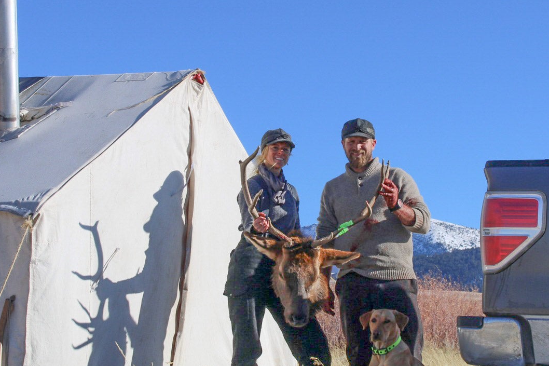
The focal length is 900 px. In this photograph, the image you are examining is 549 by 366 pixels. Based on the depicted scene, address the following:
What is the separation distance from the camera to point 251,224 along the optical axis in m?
6.27

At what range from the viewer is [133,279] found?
705cm

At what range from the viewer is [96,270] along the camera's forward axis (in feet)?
22.1

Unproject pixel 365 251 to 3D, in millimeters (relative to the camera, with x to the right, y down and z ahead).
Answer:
(617, 463, 6077)

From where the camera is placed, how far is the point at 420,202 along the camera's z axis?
6172 mm

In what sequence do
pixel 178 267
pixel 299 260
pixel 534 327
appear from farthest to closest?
pixel 178 267, pixel 299 260, pixel 534 327

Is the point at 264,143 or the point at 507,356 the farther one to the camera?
the point at 264,143

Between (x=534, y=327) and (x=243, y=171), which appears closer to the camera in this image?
(x=534, y=327)

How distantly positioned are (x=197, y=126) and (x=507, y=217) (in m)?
3.87

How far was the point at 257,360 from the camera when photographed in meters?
7.19

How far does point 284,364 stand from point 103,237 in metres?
2.45

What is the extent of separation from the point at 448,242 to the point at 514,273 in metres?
59.0

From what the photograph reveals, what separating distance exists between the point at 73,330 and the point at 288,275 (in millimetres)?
1600

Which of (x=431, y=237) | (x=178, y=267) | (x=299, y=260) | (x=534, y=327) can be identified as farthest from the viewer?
(x=431, y=237)

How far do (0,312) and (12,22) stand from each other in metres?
2.86

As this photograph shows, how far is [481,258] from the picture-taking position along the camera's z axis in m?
4.58

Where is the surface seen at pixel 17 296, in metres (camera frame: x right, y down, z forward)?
(-1.77, 0.78, 6.30)

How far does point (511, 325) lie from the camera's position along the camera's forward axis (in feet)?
14.8

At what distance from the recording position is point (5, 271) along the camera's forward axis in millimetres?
6383

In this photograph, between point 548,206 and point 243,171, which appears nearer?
point 548,206

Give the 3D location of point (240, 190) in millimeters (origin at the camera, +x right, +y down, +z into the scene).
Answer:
(-283, 61, 7559)

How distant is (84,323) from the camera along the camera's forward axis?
6562mm

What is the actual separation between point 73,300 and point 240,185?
7.34 ft
